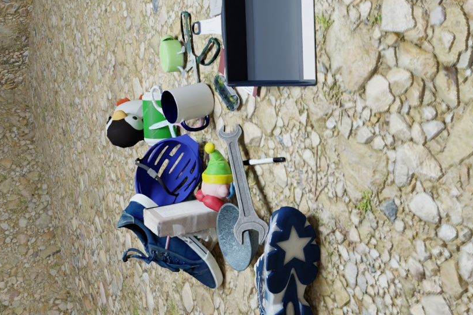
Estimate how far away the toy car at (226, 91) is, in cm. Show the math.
Opposite edges: (215, 75), (237, 108)
Real span across the line of sight ≈ 8.5 cm
Span in the image = √((237 − 215)² + (108 − 75)²) = 40 px
Focal length ≈ 530 px
Depth = focal length × real span / span in the image = 530 × 8.5 / 40 = 112.6 cm
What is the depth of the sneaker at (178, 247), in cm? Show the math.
Opposite edges: (125, 208), (217, 287)
Real span across the line of sight ≈ 28.3 cm
Span in the image = √((217 − 125)² + (287 − 208)²) = 121 px
Depth = focal length × real span / span in the image = 530 × 28.3 / 121 = 124.0 cm
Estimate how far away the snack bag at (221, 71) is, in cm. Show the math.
Opposite edges: (219, 58), (258, 96)
Real span across the line of sight ≈ 11.3 cm
Span in the image = √((258 − 219)² + (96 − 58)²) = 54 px
Depth = focal length × real span / span in the image = 530 × 11.3 / 54 = 110.9 cm
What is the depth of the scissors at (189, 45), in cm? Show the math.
Opposite edges: (198, 21), (198, 82)
Real span across the line of sight ≈ 14.5 cm
Span in the image = 82 − 21 = 61 px
Depth = focal length × real span / span in the image = 530 × 14.5 / 61 = 126.0 cm
